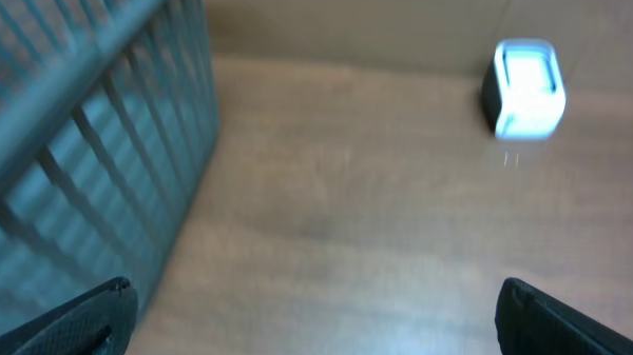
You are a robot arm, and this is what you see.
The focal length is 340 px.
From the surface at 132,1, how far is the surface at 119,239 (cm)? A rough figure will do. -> 19
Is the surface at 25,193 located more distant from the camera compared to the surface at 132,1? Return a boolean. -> false
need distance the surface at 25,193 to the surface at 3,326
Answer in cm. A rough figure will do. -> 8
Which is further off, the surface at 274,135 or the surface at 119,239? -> surface at 274,135
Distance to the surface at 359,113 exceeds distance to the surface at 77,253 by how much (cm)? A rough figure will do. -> 34
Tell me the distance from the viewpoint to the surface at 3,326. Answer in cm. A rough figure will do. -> 19
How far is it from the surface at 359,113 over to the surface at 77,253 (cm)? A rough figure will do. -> 45
